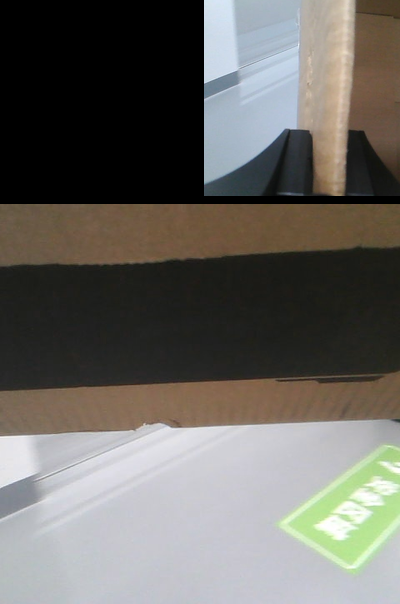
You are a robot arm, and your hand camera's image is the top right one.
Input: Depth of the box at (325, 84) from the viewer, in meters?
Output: About 0.092 m.
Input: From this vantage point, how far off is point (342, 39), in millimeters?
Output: Close to 83 mm.
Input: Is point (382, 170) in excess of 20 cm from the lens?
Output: no
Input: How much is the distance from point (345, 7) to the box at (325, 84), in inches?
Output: 1.1 in or so.
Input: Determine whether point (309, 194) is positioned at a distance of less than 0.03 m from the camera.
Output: no
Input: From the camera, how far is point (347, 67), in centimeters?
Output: Depth: 8.1 cm.
